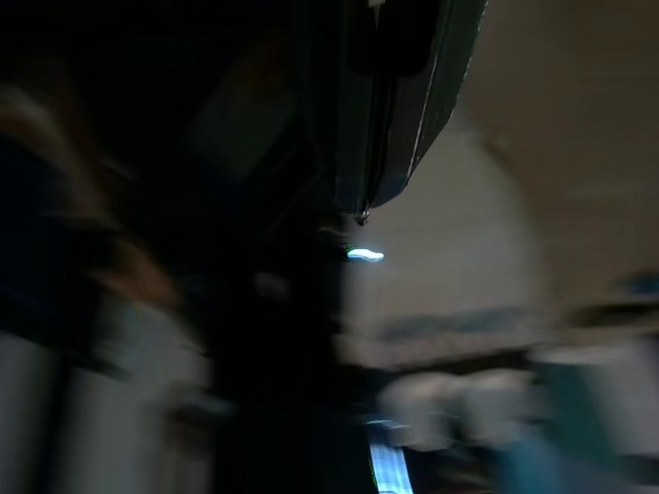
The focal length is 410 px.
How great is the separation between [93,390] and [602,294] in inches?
44.77

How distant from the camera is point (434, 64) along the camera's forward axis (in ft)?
0.222

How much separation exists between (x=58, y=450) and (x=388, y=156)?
3.473 ft

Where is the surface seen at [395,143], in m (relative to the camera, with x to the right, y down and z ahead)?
(0.013, -0.022, 0.080)

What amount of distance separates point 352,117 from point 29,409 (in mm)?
1005

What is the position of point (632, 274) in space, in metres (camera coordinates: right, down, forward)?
(0.626, 0.037, 0.841)

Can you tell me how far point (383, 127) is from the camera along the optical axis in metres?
0.077

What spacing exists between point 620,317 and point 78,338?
1133 millimetres

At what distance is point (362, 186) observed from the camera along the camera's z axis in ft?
0.297

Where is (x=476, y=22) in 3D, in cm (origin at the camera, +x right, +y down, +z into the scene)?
(2.3, -3.7, 6.3)

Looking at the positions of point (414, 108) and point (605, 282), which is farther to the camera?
point (605, 282)

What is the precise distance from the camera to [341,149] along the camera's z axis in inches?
3.25

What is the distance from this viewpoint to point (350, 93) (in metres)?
0.072

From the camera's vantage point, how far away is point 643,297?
0.865 metres

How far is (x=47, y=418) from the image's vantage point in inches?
32.27

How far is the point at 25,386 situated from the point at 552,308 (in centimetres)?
109.9

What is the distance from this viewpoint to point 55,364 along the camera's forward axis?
2.700 ft

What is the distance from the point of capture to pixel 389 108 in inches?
2.89
